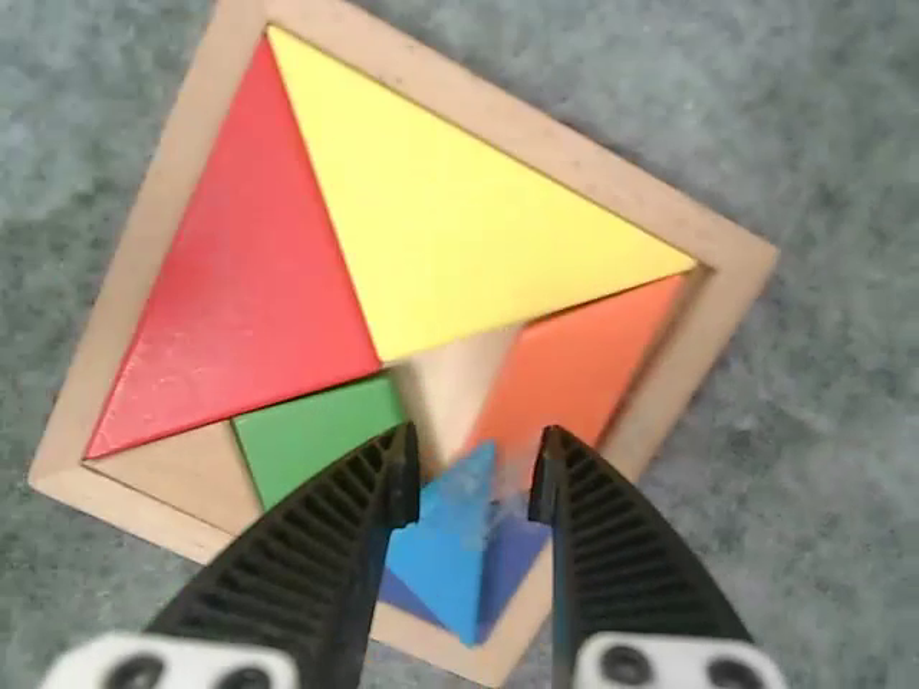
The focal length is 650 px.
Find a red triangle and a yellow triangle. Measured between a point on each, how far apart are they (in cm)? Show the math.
Red triangle: pixel (253, 323), depth ≈ 13.8 cm
Yellow triangle: pixel (464, 243), depth ≈ 13.4 cm
Gap across the image ≈ 4.8 cm
Depth gap = 13.8 - 13.4 = 0.4 cm
Total distance = √(gap across the image² + depth gap²) = √(4.8² + 0.4²) = 4.8 cm
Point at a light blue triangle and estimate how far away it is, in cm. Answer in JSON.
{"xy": [435, 553], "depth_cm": 14.9}
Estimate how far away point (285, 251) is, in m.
0.134
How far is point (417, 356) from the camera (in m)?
0.144
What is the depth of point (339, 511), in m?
0.105
